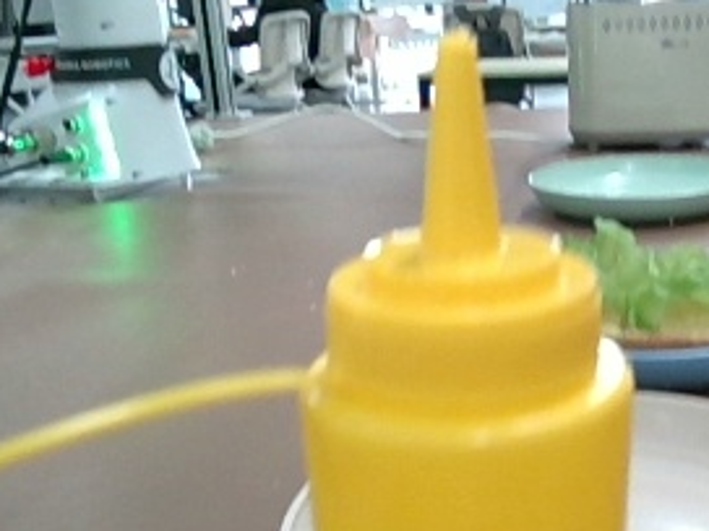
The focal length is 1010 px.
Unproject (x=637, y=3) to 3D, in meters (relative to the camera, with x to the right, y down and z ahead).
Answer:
(0.333, -0.308, 1.185)

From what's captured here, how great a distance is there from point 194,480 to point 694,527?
20.6cm

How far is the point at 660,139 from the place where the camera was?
1.23m

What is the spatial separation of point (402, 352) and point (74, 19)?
1.10 meters

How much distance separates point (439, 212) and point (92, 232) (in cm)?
82.3

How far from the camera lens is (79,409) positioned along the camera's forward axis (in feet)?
1.71

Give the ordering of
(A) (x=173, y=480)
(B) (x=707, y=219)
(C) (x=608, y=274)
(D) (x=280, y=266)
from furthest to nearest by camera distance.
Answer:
(B) (x=707, y=219) → (D) (x=280, y=266) → (C) (x=608, y=274) → (A) (x=173, y=480)

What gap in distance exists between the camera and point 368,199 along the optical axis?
0.99m

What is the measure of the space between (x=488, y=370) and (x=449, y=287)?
1.1cm

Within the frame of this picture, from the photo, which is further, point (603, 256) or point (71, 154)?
point (71, 154)

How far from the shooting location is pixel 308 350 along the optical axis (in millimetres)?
576

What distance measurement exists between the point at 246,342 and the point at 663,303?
0.24 metres

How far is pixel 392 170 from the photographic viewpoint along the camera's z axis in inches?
45.56

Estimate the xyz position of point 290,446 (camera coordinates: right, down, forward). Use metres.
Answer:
(-0.028, 0.081, 0.453)

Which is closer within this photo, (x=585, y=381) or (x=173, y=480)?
(x=585, y=381)

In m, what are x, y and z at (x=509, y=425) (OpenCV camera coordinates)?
(0.019, 0.019, 0.121)

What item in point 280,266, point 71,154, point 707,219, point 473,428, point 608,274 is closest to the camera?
point 473,428

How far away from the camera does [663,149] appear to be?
1231 mm

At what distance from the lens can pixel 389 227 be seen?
87.3 cm

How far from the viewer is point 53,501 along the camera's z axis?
16.57 inches

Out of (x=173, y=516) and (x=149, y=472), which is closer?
(x=173, y=516)

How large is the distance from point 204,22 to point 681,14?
0.93 metres

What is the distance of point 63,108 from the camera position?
115.2 cm
